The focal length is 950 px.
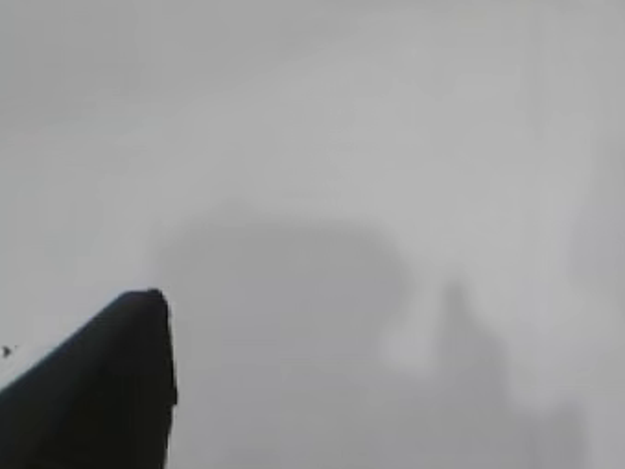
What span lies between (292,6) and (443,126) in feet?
0.233

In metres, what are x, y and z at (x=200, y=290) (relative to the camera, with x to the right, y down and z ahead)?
(-0.039, 0.019, 0.343)

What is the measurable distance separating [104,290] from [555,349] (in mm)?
158

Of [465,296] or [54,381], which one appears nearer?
[54,381]

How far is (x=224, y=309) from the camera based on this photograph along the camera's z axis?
0.341 meters

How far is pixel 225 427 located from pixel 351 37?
14.3cm

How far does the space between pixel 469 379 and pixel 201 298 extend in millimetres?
97

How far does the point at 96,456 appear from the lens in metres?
0.103

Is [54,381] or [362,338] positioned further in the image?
[362,338]

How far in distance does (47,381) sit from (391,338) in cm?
24.1

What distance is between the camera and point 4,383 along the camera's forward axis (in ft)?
1.144

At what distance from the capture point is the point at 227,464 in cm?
33.7

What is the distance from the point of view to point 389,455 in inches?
13.03

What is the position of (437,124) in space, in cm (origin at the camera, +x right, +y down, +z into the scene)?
(4.5, -3.9, 33.6)

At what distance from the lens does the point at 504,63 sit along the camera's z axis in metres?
0.335

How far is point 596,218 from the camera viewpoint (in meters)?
0.328

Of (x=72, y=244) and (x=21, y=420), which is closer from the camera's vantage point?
(x=21, y=420)

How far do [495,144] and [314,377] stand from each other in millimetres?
103

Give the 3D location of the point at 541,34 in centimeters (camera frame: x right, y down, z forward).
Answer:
(8.2, -7.2, 33.4)

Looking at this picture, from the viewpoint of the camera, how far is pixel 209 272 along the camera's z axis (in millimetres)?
343

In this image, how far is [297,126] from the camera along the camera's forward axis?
34.2 centimetres
